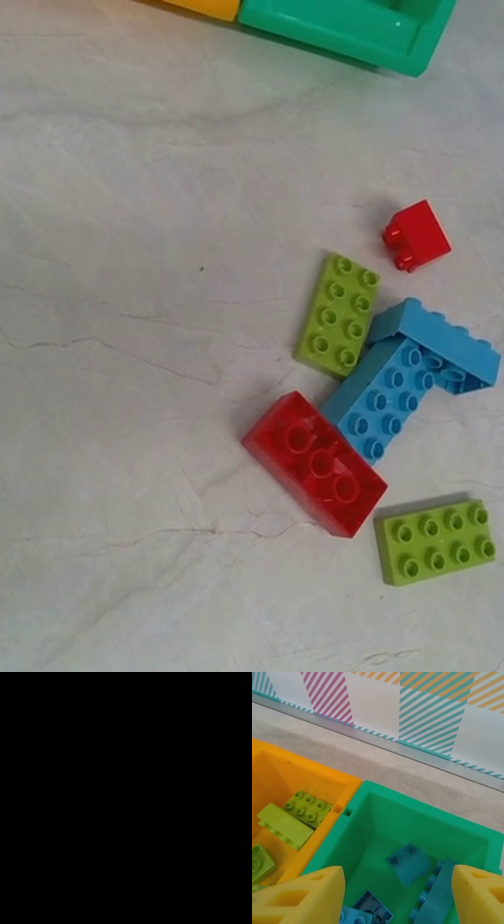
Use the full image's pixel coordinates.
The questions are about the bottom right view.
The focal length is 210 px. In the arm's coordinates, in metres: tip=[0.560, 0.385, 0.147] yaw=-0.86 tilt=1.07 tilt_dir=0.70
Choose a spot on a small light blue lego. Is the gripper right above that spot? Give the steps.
Small light blue lego: at (410, 863)
Where the gripper would land: (394, 911)
Offset right in the image: about 0.015 m
Offset up in the image: about 0.037 m
Image right, in the arm's axes = (cos(yaw), sin(yaw)) = (cos(-0.86), sin(-0.86)) = (0.652, -0.758)
Image up, in the arm's axes = (-sin(yaw), cos(yaw)) = (0.758, 0.652)
Move = offset right * image right + offset up * image up = 0.015 * (0.652, -0.758) + 0.037 * (0.758, 0.652) = (0.038, 0.013) m
New position = tip + move = (0.560, 0.385) + (0.038, 0.013) = (0.598, 0.398) m
Length of the move = sqrt(0.038^2 + 0.013^2) = 0.040 m
Lined up (within 0.02 m)? 0.040 >= 0.02, so no
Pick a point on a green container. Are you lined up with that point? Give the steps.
Green container: at (428, 808)
Where the gripper would land: (394, 911)
Offset right in the image: about 0.027 m
Offset up in the image: about 0.064 m
Image right, in the arm's axes = (cos(yaw), sin(yaw)) = (cos(-0.86), sin(-0.86)) = (0.652, -0.758)
Image up, in the arm's axes = (-sin(yaw), cos(yaw)) = (0.758, 0.652)
Move = offset right * image right + offset up * image up = 0.027 * (0.652, -0.758) + 0.064 * (0.758, 0.652) = (0.066, 0.021) m
New position = tip + move = (0.560, 0.385) + (0.066, 0.021) = (0.626, 0.406) m
Length of the move = sqrt(0.066^2 + 0.021^2) = 0.069 m
Lined up (within 0.02 m)? 0.069 >= 0.02, so no
